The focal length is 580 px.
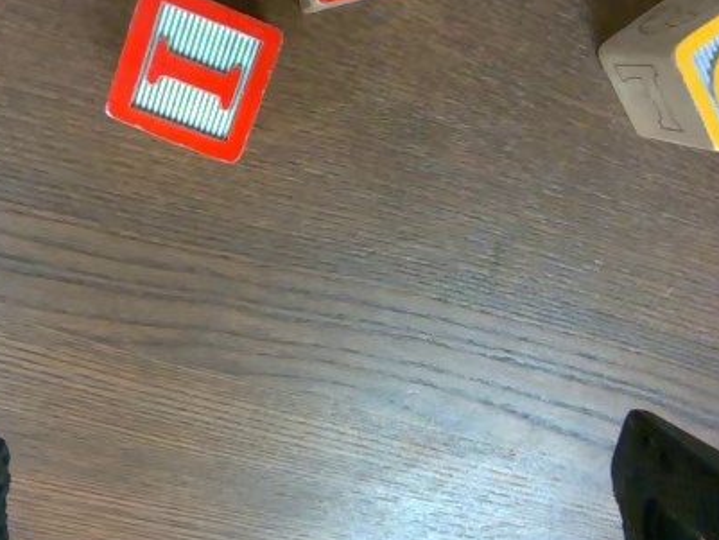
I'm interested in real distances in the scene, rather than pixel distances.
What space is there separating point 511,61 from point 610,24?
1.12 inches

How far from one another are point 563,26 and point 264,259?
0.340 feet

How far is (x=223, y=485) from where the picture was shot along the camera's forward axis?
0.631 feet

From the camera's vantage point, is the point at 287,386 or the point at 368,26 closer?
the point at 368,26

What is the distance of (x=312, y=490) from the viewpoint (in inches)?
7.84

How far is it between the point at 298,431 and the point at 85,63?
0.415 ft

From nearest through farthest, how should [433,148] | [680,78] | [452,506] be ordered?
[680,78], [433,148], [452,506]

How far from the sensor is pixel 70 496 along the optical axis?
0.602ft

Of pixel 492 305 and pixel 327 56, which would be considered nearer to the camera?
pixel 327 56

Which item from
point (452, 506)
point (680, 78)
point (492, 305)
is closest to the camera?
point (680, 78)

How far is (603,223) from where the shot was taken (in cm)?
18.4

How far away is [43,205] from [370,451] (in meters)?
0.128

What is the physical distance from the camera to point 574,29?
0.531 ft

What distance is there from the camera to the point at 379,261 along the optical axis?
0.573ft

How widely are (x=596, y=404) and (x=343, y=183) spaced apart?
0.117 metres

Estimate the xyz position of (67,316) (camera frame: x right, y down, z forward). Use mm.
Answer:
(-86, 14, 162)

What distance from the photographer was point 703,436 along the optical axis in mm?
220

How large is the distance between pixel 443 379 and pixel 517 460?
0.044m

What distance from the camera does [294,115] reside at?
0.510ft

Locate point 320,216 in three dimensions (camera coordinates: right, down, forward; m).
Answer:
(-0.012, -0.015, 0.166)

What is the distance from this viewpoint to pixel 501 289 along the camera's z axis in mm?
185

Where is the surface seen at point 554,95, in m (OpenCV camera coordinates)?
(0.054, -0.049, 0.167)

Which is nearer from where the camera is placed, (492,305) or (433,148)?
(433,148)
